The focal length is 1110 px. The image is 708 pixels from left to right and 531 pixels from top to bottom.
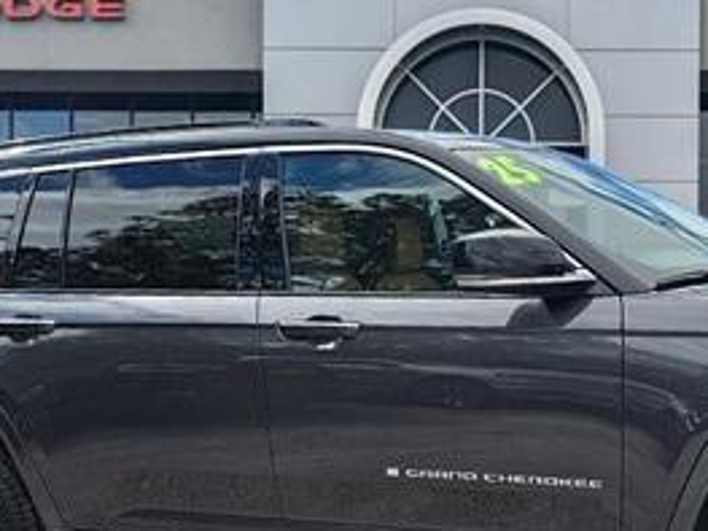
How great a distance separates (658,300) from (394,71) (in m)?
15.7

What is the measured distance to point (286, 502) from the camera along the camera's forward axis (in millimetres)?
3712

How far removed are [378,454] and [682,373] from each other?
3.31ft

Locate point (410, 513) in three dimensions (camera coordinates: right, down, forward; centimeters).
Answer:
(18, 80, 351)

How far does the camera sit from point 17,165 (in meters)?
4.52

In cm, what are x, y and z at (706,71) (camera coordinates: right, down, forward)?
(637, -350, 1967)

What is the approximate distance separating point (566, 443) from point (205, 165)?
1.68 meters

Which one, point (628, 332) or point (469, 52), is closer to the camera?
point (628, 332)

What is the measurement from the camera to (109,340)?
4.03 metres

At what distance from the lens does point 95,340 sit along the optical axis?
13.3 feet

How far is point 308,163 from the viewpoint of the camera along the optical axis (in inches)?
155

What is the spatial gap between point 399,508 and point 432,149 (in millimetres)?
1203

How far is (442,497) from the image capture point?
3455mm

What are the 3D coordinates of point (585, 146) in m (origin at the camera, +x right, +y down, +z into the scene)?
(3.81, -1.94, 18.03)

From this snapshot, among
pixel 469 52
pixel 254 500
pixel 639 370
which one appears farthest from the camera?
pixel 469 52

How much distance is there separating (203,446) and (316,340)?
0.58 m

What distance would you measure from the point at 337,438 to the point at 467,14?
15.7 metres

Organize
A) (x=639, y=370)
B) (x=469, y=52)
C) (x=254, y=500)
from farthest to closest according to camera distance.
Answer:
(x=469, y=52) > (x=254, y=500) > (x=639, y=370)

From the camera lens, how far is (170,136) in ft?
14.0

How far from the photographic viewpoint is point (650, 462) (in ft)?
10.4

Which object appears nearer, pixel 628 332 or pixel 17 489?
pixel 628 332

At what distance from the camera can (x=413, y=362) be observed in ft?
11.4

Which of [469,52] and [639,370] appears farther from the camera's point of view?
[469,52]
